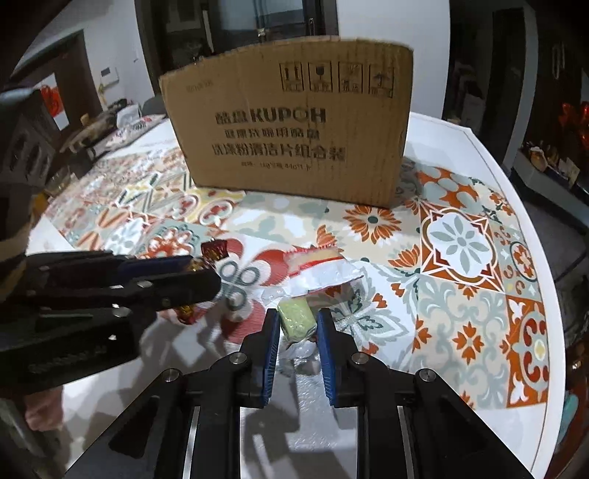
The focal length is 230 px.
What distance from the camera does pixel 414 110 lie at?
0.960m

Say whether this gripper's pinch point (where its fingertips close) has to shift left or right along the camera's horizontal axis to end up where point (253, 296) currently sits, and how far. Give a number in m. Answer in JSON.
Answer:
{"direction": "left", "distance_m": 0.034}

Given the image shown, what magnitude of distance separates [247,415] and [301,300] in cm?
8.0

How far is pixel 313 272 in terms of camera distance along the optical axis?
0.131 metres

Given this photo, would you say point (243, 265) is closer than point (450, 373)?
No

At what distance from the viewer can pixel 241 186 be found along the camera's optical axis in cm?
24.0

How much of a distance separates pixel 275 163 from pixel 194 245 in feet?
0.357

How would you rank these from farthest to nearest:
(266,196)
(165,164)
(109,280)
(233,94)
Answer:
(165,164) → (266,196) → (233,94) → (109,280)

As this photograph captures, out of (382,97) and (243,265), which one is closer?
(382,97)

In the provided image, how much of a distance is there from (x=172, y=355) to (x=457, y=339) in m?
0.204

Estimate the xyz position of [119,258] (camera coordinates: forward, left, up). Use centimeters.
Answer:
(11.1, 11.3, -0.3)

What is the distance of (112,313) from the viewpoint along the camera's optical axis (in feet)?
0.181

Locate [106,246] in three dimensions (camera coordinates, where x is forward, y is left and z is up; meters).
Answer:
(0.220, 0.251, 0.010)

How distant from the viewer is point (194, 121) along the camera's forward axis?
0.594 ft

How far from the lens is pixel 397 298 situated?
15.0cm

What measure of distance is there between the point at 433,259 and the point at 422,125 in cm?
37.6

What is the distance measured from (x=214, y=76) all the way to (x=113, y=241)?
0.232 m

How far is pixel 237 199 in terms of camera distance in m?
0.238

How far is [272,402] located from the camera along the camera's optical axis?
11.4cm

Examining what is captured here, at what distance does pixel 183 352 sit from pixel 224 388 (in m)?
0.100

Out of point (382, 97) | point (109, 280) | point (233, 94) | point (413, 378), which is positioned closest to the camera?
point (413, 378)

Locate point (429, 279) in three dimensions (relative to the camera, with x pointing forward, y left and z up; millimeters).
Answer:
(155, -103, -20)

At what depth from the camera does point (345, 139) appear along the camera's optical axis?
6.34 inches

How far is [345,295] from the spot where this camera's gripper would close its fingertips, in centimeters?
3.9

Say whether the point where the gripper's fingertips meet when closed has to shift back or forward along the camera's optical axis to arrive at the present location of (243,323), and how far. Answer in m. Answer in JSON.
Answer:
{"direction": "forward", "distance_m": 0.020}

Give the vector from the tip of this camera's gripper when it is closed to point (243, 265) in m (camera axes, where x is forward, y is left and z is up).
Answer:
(0.051, 0.045, 0.027)

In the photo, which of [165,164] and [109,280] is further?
[165,164]
